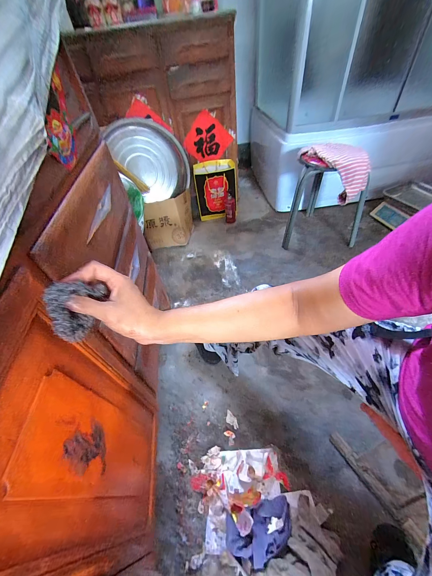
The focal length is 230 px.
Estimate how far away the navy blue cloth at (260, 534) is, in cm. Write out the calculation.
Edges: (260, 501), (260, 570)
Physical size ≈ 17.5 cm
Size in the image = 570 - 501 = 69 px
Depth = focal length · physical size / size in the image = 230 · 17.5 / 69 = 58.3 cm
